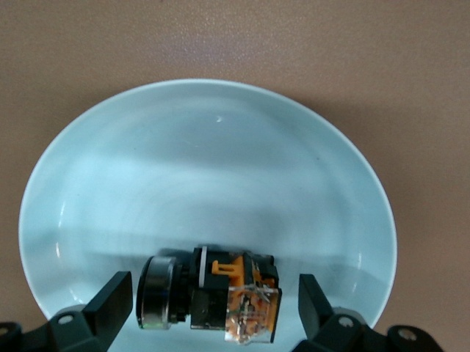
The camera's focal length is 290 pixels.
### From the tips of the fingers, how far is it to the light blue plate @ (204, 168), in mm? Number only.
67

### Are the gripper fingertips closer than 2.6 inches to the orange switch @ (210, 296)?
Yes.

